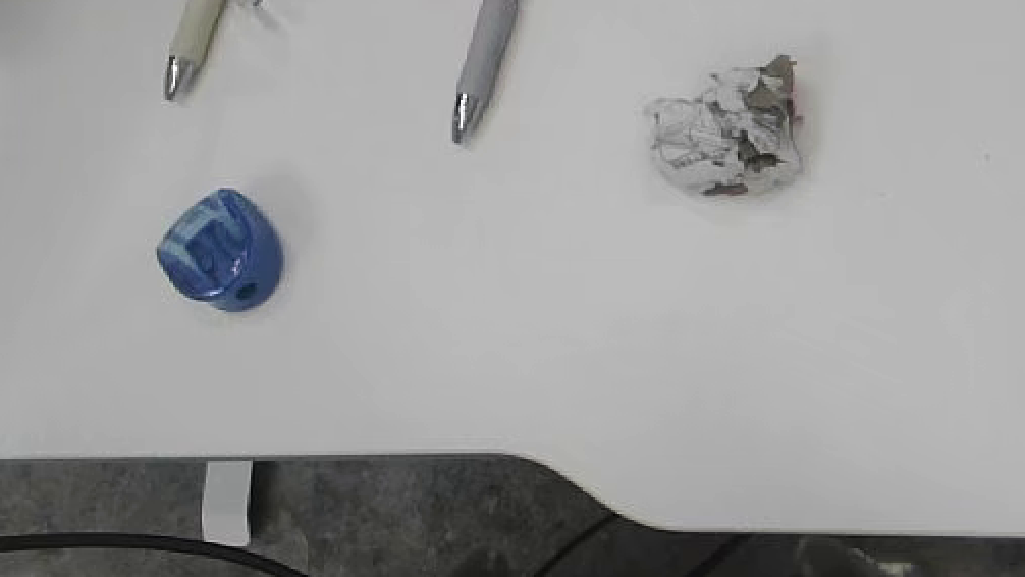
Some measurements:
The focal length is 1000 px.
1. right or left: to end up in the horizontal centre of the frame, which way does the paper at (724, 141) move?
left
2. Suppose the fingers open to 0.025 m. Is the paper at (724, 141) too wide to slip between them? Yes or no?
yes
